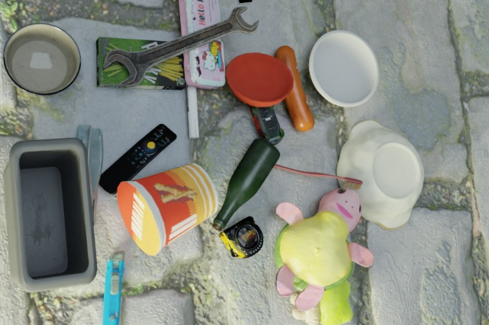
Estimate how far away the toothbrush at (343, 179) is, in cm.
126.8
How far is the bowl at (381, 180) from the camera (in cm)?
132.5
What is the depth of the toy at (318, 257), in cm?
122.6
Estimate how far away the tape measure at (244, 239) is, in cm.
120.0
